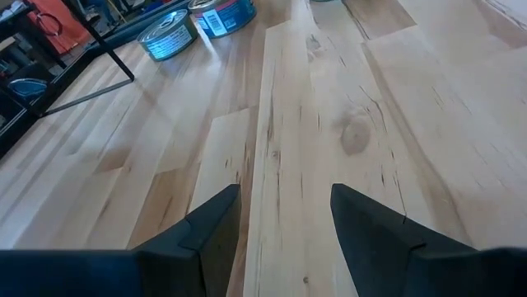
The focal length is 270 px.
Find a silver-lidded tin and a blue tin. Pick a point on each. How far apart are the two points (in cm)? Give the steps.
Silver-lidded tin: pixel (169, 35), depth ≈ 36.4 cm
Blue tin: pixel (222, 16), depth ≈ 33.2 cm
Gap in the image plane ≈ 7.9 cm
Depth gap = 36.4 - 33.2 = 3.2 cm
Distance = sqrt(gap in the image plane^2 + depth gap^2) = sqrt(7.9^2 + 3.2^2) = 8.5 cm
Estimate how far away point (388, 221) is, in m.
0.07
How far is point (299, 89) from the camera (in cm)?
21.1
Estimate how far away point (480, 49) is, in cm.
16.4
